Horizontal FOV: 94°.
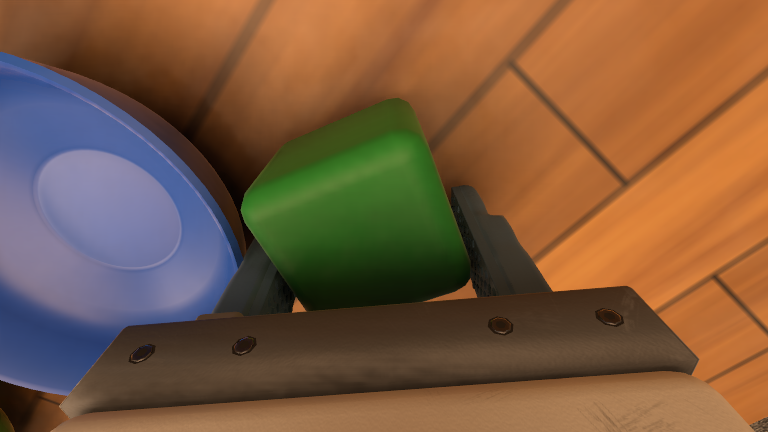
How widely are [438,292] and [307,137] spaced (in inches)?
2.83

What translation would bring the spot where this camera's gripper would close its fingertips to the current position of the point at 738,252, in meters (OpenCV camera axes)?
(0.178, 0.020, 0.014)

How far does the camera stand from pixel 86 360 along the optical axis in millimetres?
160

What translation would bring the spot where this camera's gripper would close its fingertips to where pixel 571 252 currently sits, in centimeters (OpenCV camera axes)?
(9.4, 2.0, 1.2)

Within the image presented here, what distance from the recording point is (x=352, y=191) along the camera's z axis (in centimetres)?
9.5

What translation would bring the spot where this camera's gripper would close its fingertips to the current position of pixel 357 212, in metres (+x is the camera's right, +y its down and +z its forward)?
(-0.005, 0.001, -0.066)

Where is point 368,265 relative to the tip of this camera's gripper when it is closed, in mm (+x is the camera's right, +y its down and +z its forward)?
(-3, 16, -57)

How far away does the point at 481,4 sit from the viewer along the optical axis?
0.125 m

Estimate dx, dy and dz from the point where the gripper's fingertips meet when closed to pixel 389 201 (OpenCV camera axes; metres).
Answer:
(0.003, -0.002, -0.067)

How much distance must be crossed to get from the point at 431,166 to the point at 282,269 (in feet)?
0.177

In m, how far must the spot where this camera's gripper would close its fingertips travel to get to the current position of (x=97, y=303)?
0.141

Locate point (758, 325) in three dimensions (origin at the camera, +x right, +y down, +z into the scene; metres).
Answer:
(0.212, 0.062, 0.202)

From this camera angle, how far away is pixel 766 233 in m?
0.172

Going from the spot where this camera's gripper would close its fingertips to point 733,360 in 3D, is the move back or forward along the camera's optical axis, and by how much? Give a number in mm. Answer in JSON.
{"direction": "forward", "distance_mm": 52}

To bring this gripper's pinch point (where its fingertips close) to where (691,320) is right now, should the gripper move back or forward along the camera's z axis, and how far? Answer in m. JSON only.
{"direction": "forward", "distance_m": 0.036}

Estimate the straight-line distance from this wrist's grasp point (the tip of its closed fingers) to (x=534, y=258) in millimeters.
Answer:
81

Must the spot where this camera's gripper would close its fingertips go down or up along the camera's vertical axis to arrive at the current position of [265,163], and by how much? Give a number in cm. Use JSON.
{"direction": "up", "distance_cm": 2.1}

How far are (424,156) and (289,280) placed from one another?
2.20 inches

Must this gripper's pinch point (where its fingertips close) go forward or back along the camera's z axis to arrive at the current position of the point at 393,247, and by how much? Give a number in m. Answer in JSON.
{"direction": "back", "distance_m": 0.060}

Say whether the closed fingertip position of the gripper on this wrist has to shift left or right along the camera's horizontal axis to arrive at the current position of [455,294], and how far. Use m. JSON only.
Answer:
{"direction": "right", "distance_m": 0.039}
